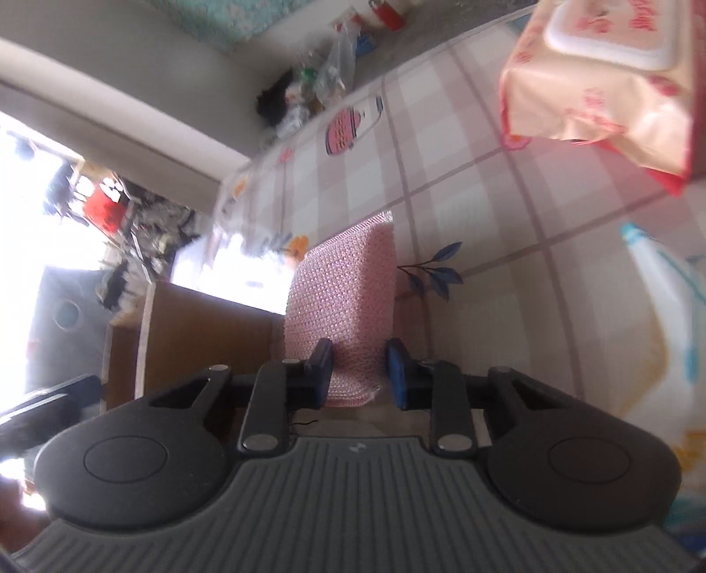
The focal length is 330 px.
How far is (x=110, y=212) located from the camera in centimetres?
172.4

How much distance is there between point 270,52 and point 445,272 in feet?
5.98

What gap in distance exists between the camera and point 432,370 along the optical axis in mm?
93

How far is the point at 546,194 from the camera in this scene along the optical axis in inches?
6.63

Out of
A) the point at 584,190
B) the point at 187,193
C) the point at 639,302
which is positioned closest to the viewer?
the point at 639,302

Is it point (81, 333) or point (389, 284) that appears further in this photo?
point (81, 333)

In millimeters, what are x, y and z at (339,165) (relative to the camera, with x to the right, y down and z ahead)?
(-20, -108, 313)

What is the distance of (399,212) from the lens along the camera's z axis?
0.797ft

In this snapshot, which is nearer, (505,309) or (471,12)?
(505,309)

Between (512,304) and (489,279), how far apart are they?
2.1cm

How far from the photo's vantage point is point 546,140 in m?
0.17

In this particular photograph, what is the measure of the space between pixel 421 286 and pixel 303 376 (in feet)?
0.43

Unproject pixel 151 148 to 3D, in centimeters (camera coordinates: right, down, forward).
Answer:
(-107.8, -65.6, 137.7)

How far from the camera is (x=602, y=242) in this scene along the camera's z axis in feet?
0.45

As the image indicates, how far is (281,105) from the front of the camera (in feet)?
5.03

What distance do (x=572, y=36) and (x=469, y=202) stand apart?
129 millimetres

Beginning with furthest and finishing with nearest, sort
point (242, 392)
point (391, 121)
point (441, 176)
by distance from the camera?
point (391, 121), point (441, 176), point (242, 392)

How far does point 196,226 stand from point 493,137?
213.6cm

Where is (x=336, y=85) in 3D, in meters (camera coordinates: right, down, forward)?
(-0.102, -0.850, 1.307)

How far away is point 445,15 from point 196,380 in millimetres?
1530

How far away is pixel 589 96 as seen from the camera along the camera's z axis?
0.12 m

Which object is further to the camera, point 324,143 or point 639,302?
point 324,143

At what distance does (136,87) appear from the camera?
1074 mm
